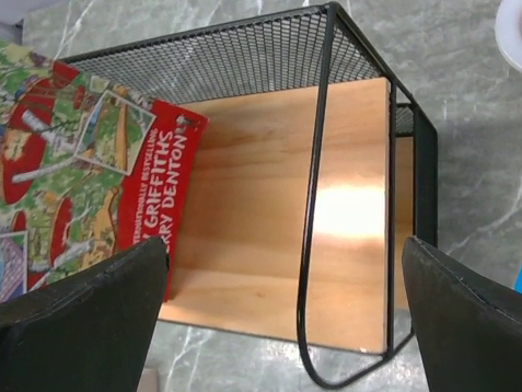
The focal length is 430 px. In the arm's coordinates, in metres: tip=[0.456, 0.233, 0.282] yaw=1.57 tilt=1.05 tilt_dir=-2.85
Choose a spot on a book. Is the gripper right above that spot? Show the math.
Book: at (67, 165)
Going straight down, the gripper lands at: (304, 248)
Gap right in the picture ≈ -0.124 m
Gap up in the picture ≈ 0.040 m
Picture right, in the arm's axes = (cos(yaw), sin(yaw)) = (cos(1.57), sin(1.57)) = (0.001, 1.000)
Picture up, in the arm's axes = (-sin(yaw), cos(yaw)) = (-1.000, 0.001)
Move = gap right · picture right + gap up · picture up = -0.124 · (0.001, 1.000) + 0.040 · (-1.000, 0.001) = (-0.040, -0.124) m
New position = tip + move = (0.456, 0.233) + (-0.040, -0.124) = (0.416, 0.109) m
Length of the move = √((-0.040)² + (-0.124)²) = 0.130 m
Lined up (within 0.02 m)? 0.130 ≥ 0.02, so no
